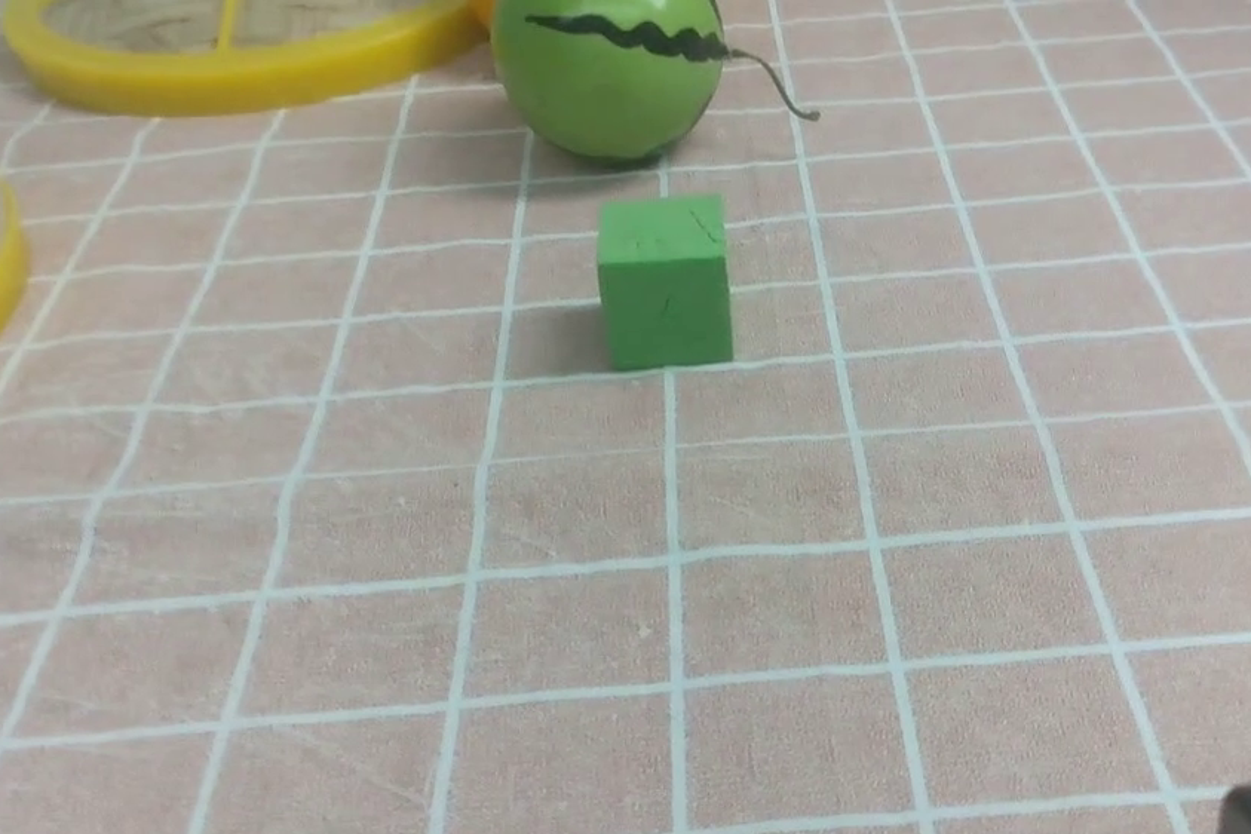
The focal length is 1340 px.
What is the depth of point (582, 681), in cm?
29.7
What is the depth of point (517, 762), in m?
0.282
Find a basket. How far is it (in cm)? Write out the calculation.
Position in the image: (128, 57)
Opposite edges: (20, 58), (454, 58)
Size in pixels = 454 - 20 = 434 px
Real size ~ 16.9 cm
Distance from the camera = focal length * real size / size in pixels = 1340 * 16.9 / 434 = 52.2 cm
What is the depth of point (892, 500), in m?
0.334
